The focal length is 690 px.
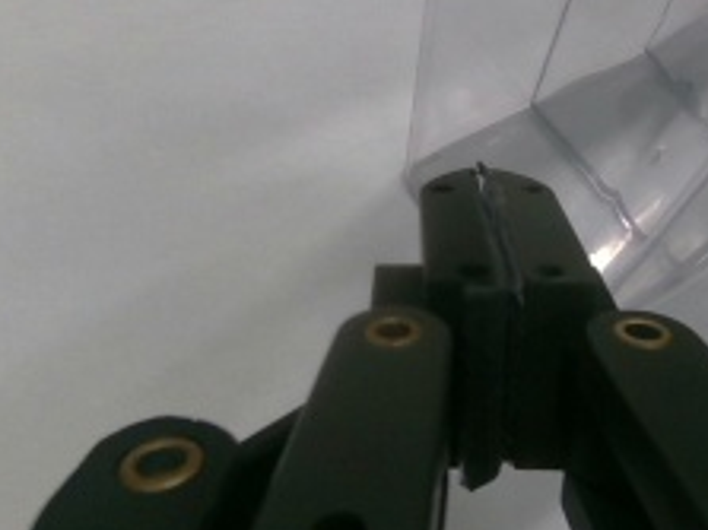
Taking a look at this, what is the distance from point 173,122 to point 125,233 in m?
0.032

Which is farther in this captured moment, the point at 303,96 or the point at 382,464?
the point at 303,96

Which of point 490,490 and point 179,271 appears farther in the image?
point 179,271

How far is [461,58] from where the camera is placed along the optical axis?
0.602ft

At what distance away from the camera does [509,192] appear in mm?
116

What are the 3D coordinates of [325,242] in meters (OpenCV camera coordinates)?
(-0.006, -0.005, 0.157)

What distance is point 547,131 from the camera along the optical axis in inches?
6.79

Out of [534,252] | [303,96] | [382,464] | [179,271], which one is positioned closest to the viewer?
[382,464]

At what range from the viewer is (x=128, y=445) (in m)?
0.069

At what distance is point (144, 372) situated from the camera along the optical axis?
142 mm

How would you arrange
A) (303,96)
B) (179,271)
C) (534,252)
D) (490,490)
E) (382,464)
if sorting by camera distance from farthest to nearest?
(303,96), (179,271), (490,490), (534,252), (382,464)

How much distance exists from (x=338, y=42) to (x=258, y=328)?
0.083 metres

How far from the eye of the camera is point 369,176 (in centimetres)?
16.6

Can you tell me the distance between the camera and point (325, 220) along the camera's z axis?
160mm

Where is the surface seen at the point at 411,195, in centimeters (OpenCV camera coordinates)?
(1.4, -1.6, 16.4)

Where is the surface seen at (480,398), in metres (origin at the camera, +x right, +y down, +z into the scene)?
(0.017, 0.017, 0.088)

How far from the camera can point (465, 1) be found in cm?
19.0

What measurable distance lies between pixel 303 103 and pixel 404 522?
0.137 meters

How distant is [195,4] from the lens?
0.191 m

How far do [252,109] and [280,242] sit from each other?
0.039 metres

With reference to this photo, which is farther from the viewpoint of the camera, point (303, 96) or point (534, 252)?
point (303, 96)

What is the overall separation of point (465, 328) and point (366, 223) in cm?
7.5
